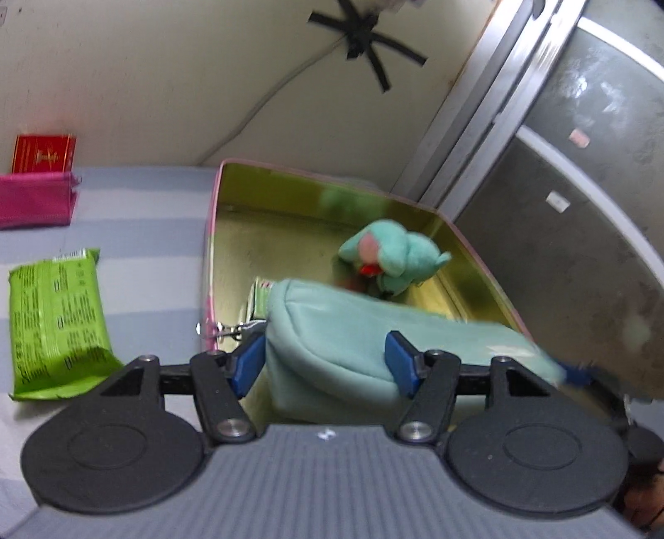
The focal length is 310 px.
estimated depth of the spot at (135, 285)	220 mm
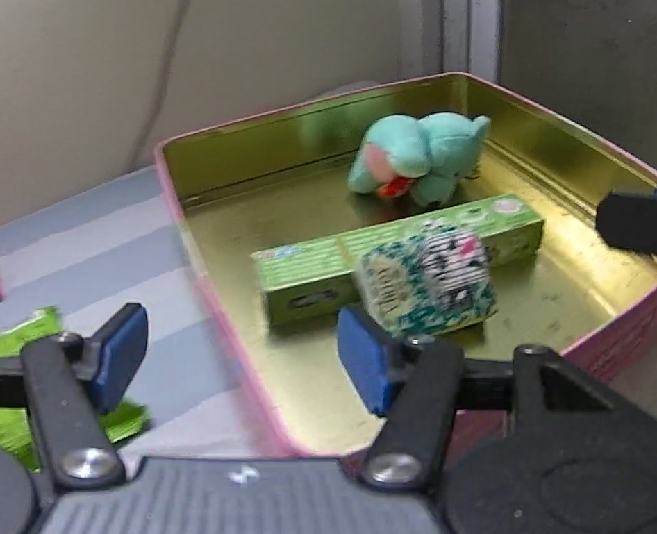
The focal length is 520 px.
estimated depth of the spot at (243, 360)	214 mm
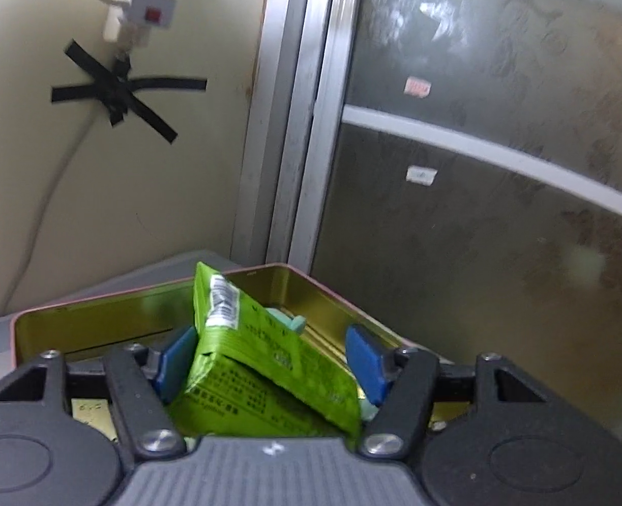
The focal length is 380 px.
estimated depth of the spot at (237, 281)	410 mm
